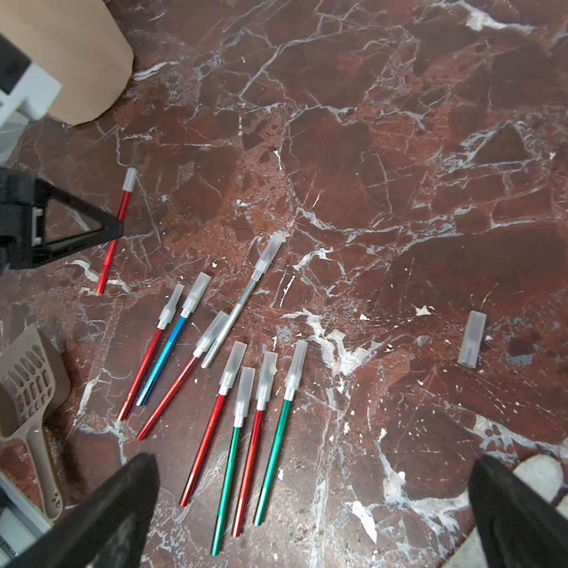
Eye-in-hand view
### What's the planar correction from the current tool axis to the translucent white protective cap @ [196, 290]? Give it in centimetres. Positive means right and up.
(-12.2, -6.6)

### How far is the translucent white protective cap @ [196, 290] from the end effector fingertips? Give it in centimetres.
27.2

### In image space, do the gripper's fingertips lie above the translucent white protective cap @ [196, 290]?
no

